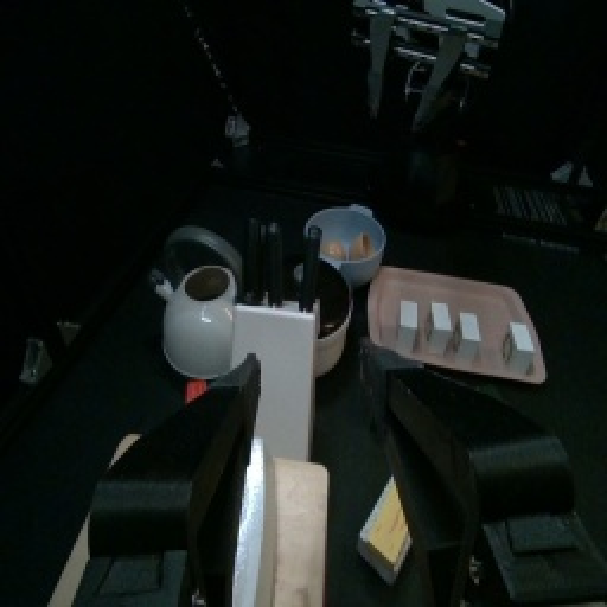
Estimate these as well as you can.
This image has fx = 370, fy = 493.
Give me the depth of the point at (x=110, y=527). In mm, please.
~69 mm.
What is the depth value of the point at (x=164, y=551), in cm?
~6.9 cm.
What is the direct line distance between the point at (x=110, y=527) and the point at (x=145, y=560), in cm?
~0.8 cm.
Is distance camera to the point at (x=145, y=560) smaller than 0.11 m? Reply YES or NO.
YES.
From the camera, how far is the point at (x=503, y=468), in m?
~0.072 m.
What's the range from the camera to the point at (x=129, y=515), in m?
~0.069 m.
